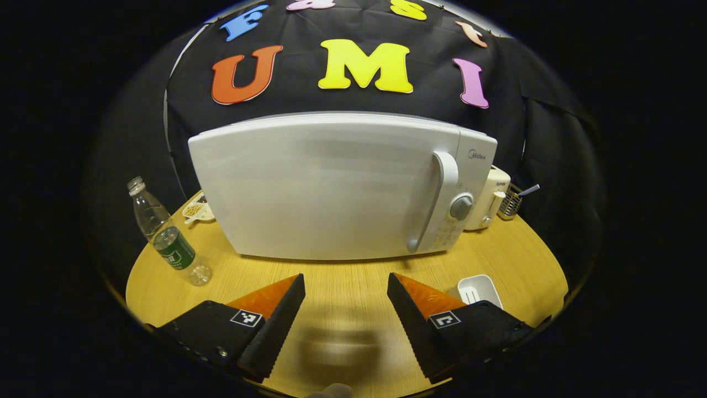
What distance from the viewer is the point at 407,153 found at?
17.4cm

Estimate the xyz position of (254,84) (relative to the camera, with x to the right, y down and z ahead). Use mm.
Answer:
(-342, -474, 427)

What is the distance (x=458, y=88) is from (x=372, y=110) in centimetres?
40.3

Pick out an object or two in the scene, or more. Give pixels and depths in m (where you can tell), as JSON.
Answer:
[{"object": "round knob", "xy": [461, 207], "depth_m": 0.216}, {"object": "white microwave", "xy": [331, 193], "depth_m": 0.196}, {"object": "white rectangular dish", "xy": [479, 288], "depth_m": 0.194}, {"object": "wooden table", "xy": [342, 276], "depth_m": 0.257}, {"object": "plastic bottle", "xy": [165, 237]}]

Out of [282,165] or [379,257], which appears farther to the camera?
[379,257]

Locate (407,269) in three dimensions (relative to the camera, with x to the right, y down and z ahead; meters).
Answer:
(0.096, 0.131, 0.267)

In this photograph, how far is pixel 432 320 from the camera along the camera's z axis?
0.065m

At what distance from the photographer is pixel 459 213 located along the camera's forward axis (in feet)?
0.727

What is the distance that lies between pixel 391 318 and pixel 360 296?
0.061 metres

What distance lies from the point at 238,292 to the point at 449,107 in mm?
892

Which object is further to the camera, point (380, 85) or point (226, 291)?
point (380, 85)

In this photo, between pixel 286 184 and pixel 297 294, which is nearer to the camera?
pixel 297 294

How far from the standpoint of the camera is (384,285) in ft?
0.791

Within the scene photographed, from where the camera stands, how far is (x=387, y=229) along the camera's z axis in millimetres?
237

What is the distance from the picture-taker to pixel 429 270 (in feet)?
0.856

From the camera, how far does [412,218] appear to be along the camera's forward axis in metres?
0.228

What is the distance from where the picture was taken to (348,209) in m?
0.211

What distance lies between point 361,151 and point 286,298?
0.526ft
